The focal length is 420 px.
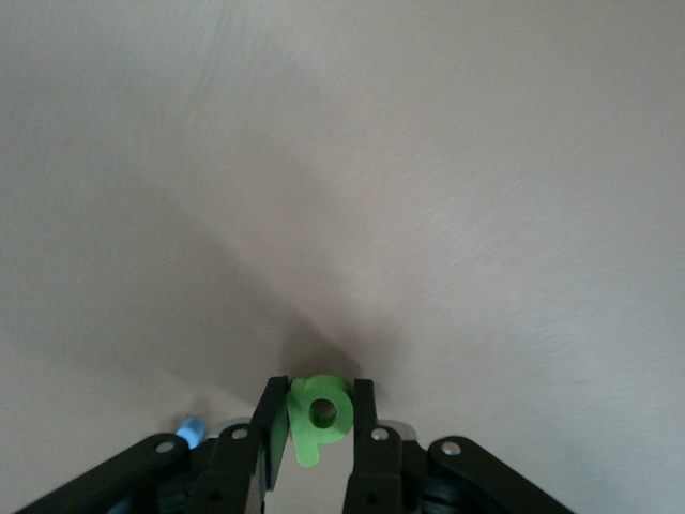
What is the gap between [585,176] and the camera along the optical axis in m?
0.147

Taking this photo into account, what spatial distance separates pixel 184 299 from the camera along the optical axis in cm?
15.2

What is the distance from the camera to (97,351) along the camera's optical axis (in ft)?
0.509

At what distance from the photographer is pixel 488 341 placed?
15.8 cm

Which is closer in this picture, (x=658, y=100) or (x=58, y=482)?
(x=658, y=100)

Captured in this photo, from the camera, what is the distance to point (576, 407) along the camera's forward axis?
0.164 metres

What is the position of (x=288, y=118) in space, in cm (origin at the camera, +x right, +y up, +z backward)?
(-2.0, 4.9, -14.1)

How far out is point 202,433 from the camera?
0.161 metres

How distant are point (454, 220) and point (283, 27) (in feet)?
0.287

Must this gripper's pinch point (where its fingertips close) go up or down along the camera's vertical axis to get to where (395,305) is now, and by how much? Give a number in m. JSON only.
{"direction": "up", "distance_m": 0.046}

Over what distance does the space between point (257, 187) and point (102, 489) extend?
0.317 feet

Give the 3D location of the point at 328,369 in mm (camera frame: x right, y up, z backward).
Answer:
(-7, -41, -158)

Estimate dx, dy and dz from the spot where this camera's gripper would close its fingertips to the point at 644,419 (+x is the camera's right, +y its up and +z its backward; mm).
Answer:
(131, -1, -1)

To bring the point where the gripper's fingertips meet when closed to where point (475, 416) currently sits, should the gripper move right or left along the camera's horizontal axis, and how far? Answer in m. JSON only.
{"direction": "right", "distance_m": 0.062}

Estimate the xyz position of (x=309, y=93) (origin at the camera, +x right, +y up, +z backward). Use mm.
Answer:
(-12, 57, -140)

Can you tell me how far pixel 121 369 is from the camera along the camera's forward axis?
15.6cm

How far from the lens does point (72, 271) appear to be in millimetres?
149

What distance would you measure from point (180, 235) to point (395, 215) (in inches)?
3.04

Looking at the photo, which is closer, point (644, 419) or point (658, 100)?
point (658, 100)

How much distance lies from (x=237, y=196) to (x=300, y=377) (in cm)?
7.1

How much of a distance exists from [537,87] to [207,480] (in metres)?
0.153

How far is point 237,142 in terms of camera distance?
0.468 feet

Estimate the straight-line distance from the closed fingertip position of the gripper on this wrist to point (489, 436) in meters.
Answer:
0.068

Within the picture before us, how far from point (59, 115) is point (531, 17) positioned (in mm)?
162

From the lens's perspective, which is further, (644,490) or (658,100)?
(644,490)
